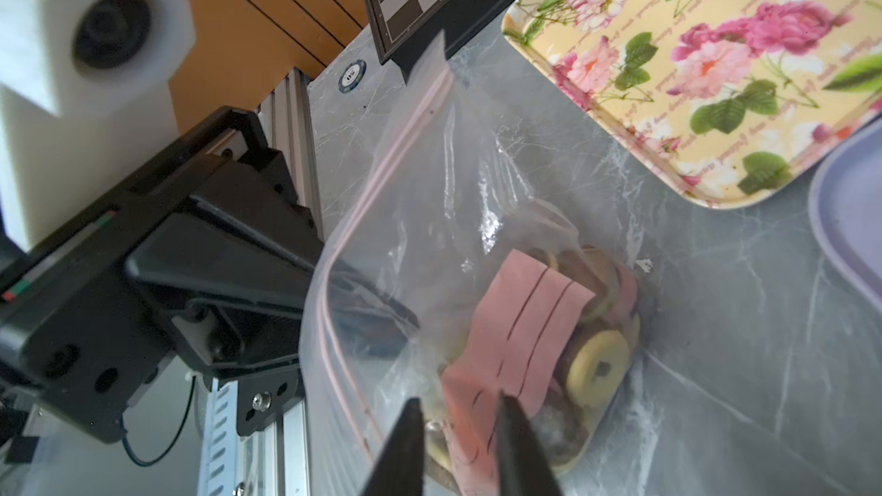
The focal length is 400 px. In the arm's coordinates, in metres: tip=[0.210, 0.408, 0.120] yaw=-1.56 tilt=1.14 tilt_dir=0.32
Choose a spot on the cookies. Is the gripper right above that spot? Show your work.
Cookies: at (595, 367)
Going straight down, the gripper lands at: (561, 437)
Error right in the image: about 0.016 m
Error up in the image: about 0.018 m
Image right, in the arm's axes = (cos(yaw), sin(yaw)) = (cos(-1.56), sin(-1.56)) = (0.011, -1.000)
Image up, in the arm's axes = (-sin(yaw), cos(yaw)) = (1.000, 0.011)
Move = error right * image right + error up * image up = 0.016 * (0.011, -1.000) + 0.018 * (1.000, 0.011) = (0.018, -0.016) m
Goal = tip + move = (0.210, 0.408) + (0.018, -0.016) = (0.228, 0.392) m
Length of the move = sqrt(0.018^2 + (-0.016)^2) = 0.024 m
Lined up (within 0.02 m)? 0.024 >= 0.02, so no
